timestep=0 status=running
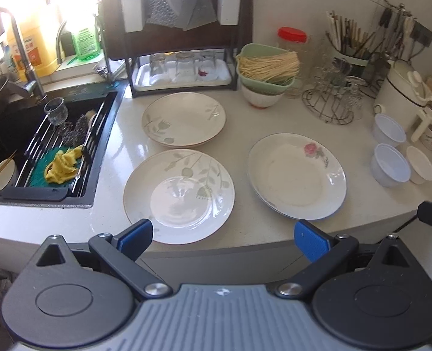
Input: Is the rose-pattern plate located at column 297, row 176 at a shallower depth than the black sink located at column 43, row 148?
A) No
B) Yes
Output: B)
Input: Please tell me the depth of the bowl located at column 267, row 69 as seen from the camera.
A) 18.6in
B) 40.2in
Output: A)
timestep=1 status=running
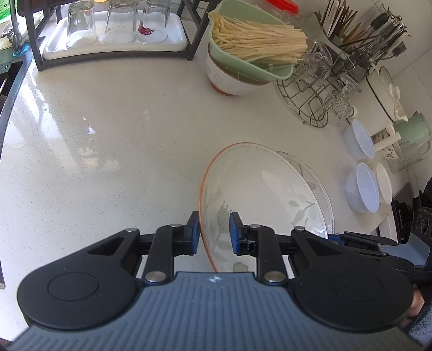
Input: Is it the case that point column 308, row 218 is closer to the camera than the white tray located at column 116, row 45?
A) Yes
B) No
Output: A)
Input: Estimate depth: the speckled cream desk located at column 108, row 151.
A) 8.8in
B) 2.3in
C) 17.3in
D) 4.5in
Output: A)
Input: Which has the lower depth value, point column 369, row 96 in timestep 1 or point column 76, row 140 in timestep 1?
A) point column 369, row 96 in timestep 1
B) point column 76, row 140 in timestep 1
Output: B)
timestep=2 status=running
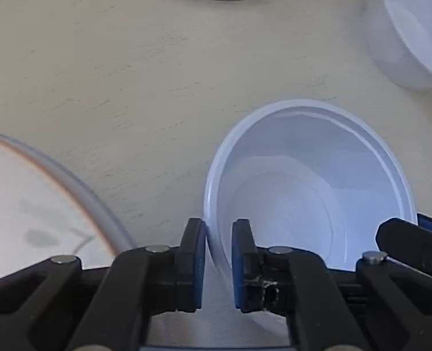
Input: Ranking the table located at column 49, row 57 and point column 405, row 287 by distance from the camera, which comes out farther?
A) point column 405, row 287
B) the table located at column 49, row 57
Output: B)
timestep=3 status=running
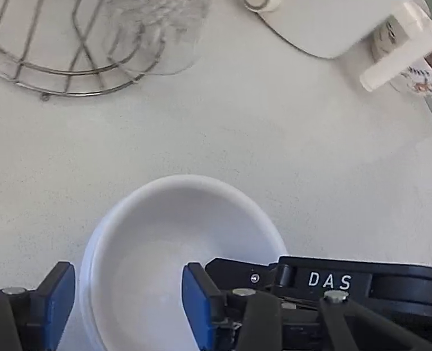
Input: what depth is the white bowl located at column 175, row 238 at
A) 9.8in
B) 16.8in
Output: A)
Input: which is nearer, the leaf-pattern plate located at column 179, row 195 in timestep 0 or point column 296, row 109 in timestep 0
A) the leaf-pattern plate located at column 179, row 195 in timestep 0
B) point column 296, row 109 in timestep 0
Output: A)
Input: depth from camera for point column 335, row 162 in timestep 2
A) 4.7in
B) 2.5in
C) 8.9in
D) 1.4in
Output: C)
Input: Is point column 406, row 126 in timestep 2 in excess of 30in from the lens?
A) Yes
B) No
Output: B)
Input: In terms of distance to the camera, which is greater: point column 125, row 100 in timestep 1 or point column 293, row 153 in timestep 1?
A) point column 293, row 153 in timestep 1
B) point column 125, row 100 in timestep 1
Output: A)
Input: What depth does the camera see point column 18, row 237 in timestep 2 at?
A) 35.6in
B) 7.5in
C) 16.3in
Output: B)
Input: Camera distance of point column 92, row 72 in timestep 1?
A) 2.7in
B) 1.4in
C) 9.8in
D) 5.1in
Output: C)
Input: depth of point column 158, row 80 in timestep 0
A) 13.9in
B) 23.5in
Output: B)
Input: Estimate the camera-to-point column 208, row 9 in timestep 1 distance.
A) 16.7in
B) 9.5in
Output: B)
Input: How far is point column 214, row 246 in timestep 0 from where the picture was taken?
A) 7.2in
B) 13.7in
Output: B)
